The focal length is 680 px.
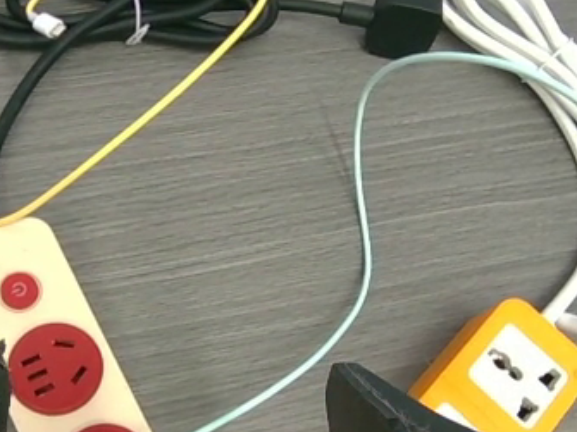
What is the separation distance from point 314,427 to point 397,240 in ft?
0.345

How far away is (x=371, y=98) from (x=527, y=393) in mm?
175

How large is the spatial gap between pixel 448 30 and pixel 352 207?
0.138m

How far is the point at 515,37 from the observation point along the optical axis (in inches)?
15.64

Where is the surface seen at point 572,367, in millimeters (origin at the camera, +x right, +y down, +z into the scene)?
(120, 65, 301)

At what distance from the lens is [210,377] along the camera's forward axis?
0.291 meters

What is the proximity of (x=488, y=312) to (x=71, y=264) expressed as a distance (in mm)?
187

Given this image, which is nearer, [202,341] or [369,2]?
[202,341]

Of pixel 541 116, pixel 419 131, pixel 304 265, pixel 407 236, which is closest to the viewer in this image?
pixel 304 265

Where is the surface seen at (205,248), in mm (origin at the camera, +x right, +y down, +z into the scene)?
(-39, 16, 319)

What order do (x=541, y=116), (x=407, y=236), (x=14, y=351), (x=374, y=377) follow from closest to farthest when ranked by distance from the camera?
(x=374, y=377) < (x=14, y=351) < (x=407, y=236) < (x=541, y=116)

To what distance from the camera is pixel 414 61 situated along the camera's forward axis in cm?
40.2

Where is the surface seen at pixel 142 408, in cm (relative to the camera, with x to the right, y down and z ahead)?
(-6.2, 8.2, 27.7)

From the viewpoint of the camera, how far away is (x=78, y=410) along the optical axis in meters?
0.243

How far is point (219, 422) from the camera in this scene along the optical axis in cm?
25.8

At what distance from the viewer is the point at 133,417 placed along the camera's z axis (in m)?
0.248

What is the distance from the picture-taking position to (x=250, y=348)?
0.302m

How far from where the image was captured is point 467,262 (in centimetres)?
35.1

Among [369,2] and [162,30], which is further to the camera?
[369,2]

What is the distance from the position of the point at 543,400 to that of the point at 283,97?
194mm

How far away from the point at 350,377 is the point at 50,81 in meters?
0.265

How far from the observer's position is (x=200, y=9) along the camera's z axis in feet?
1.154
